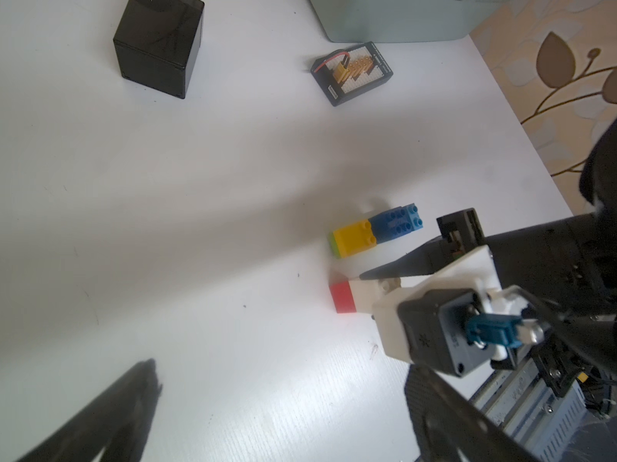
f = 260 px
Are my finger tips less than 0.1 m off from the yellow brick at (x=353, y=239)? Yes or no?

no

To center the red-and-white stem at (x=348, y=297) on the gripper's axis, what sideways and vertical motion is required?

right 0.074 m; down 0.107 m

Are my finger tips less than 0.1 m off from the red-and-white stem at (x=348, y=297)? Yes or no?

no

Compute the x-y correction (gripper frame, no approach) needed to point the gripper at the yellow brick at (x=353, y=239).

right 0.083 m; down 0.056 m

